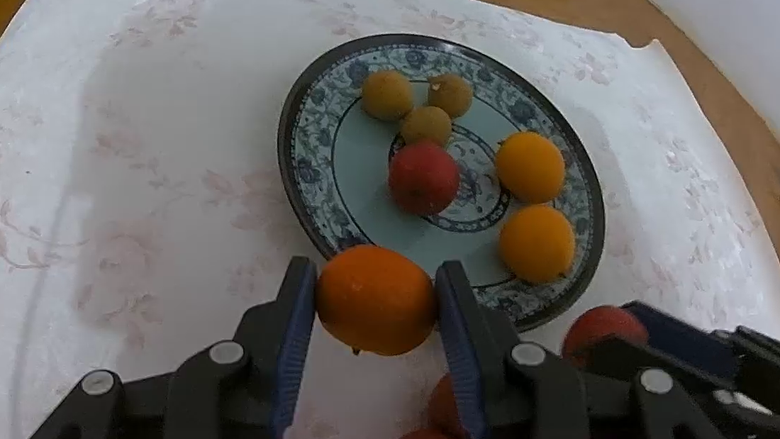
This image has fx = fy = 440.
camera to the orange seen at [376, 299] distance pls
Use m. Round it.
0.10
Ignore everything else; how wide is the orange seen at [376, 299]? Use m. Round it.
0.03
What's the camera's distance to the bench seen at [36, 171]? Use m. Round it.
0.16
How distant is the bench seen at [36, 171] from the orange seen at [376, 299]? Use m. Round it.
0.17
